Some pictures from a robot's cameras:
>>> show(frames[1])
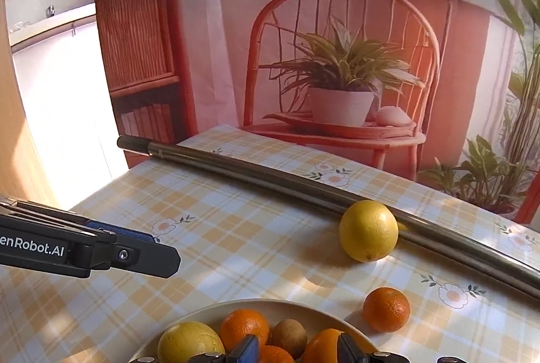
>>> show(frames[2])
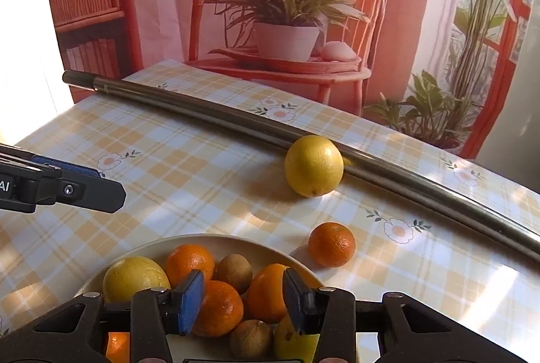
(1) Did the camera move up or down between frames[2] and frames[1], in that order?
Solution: Up.
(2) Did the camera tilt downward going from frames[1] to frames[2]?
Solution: Yes.
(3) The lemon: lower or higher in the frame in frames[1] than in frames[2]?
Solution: Lower.
